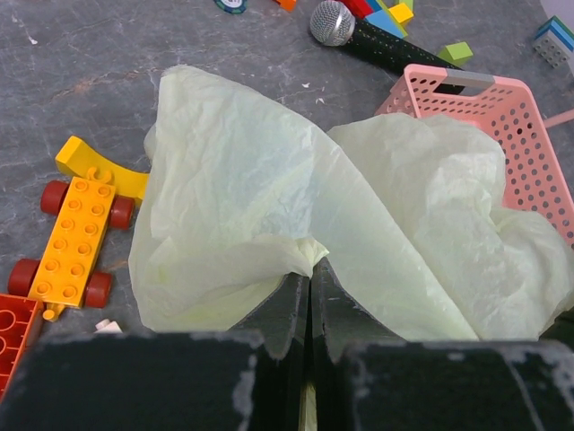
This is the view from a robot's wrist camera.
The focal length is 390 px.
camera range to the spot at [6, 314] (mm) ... 266
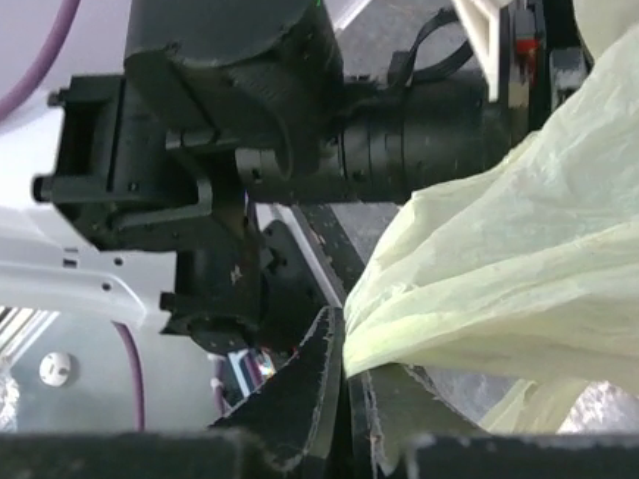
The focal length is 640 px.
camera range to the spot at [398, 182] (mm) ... 259
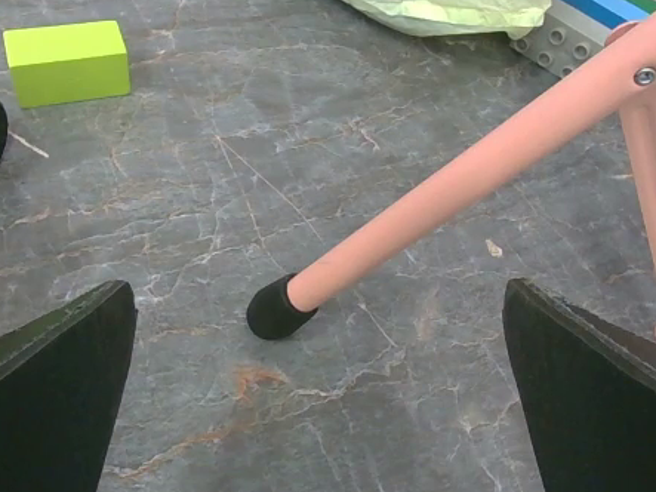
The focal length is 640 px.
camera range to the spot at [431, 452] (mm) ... 230
